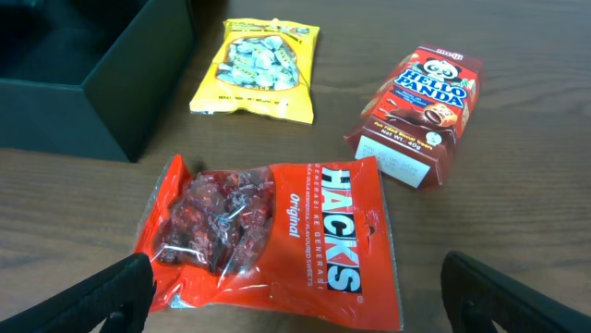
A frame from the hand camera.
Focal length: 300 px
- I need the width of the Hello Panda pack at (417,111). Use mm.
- 75 mm wide.
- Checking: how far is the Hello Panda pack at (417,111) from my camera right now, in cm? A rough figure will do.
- It's roughly 23 cm from the lens.
